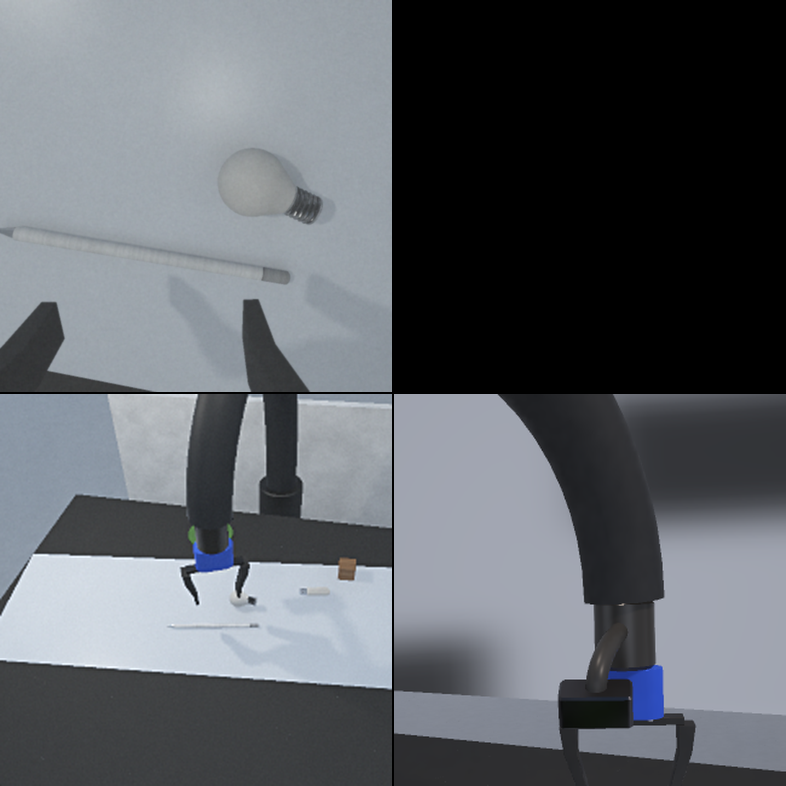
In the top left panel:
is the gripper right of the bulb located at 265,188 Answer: No
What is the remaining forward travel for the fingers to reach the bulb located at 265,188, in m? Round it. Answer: The bulb located at 265,188: 0.03 m.
